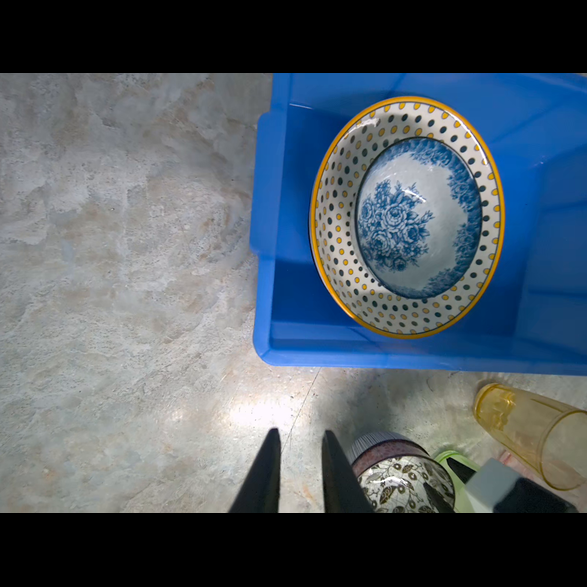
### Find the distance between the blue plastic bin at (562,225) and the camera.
The depth is 0.28 m.

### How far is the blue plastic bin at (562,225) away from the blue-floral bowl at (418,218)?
Best guess: 0.20 m.

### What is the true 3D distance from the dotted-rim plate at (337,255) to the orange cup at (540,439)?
Around 0.27 m, point to point.

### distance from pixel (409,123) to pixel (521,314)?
My estimate is 0.27 m.

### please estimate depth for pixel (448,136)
Pixel (448,136) sits about 0.24 m away.

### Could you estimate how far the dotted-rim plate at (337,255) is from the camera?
0.24 m from the camera.

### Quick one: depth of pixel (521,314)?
Pixel (521,314) sits about 0.32 m away.

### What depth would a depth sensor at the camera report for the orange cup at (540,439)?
About 0.24 m.

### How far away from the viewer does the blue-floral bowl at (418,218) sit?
Around 0.24 m.

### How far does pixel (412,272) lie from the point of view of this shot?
0.23 m.

